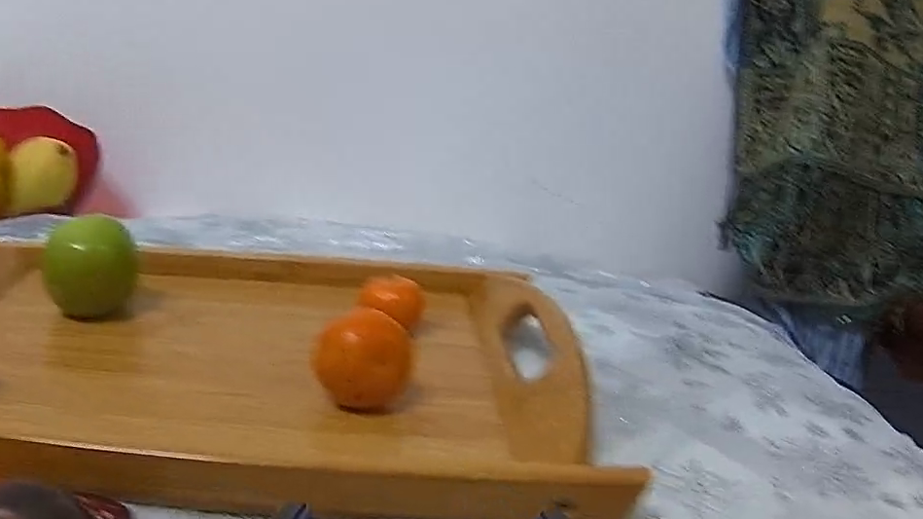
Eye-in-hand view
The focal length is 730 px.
Does dragging the apple at pixel 88,258 leftward take it away from the middle of the image?
(a) yes (b) no
a
If we keep only the pixel columns to the left of the apple at pixel 88,258's center, is the bigger mandarin at pixel 363,354's center kept?
(a) yes (b) no
b
